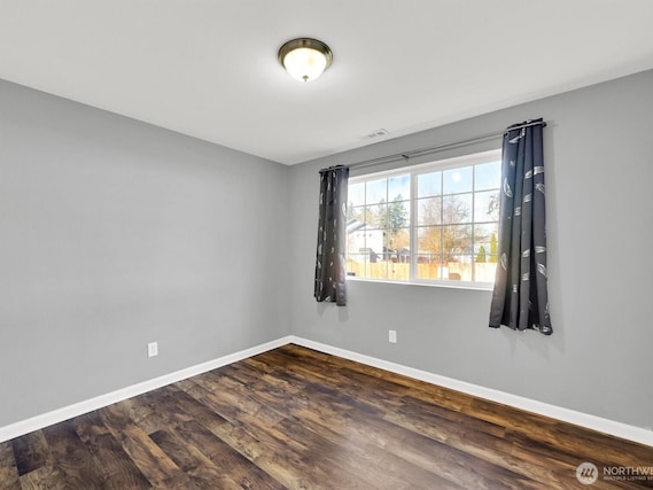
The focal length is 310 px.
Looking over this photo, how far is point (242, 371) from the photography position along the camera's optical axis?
3297mm

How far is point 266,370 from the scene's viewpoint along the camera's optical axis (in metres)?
3.34

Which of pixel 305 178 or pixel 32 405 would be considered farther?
pixel 305 178

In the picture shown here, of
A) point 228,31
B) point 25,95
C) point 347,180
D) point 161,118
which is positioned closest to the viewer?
point 228,31

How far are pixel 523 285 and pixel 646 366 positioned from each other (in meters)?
0.84

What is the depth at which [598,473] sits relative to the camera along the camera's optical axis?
188 cm

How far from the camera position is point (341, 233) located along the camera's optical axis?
12.1 ft

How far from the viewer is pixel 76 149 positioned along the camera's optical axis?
7.93 ft

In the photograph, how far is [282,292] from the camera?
4.25 meters

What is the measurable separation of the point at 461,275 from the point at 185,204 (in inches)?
111

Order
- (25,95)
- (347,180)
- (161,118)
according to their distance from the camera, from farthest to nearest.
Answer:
(347,180)
(161,118)
(25,95)

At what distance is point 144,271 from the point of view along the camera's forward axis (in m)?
2.82

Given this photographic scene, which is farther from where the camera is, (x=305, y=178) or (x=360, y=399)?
(x=305, y=178)

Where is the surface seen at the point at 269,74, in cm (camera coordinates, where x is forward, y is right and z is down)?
(210, -39, -116)

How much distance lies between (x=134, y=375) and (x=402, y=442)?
232cm

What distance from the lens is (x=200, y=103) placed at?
8.23ft

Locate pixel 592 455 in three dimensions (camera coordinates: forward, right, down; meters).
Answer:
(2.03, 1.67, 1.32)

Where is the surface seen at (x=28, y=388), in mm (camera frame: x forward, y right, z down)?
(2159, -2150, 1033)

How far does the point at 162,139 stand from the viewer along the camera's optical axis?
297 cm

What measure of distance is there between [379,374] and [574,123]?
273 centimetres

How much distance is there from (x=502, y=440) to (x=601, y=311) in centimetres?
115

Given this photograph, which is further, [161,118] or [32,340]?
[161,118]

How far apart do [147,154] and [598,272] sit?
3808 mm
